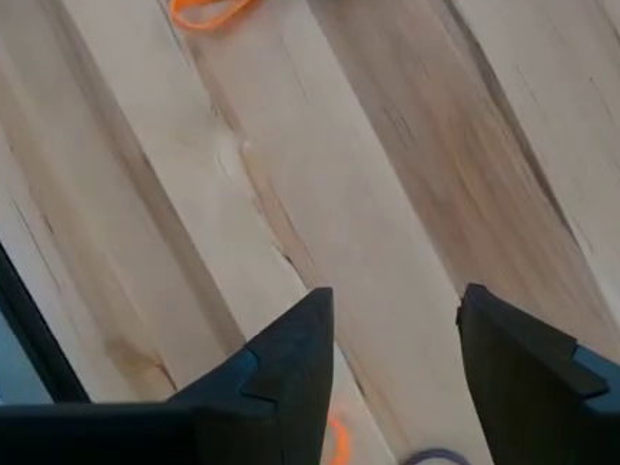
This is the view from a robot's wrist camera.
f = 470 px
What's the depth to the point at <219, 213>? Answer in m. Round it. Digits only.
0.19

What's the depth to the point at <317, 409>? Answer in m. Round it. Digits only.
0.08

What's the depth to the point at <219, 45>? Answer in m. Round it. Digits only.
0.17

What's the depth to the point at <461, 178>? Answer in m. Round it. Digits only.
0.15

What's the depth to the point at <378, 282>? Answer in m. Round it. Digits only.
0.17

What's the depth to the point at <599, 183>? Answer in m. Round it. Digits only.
0.14

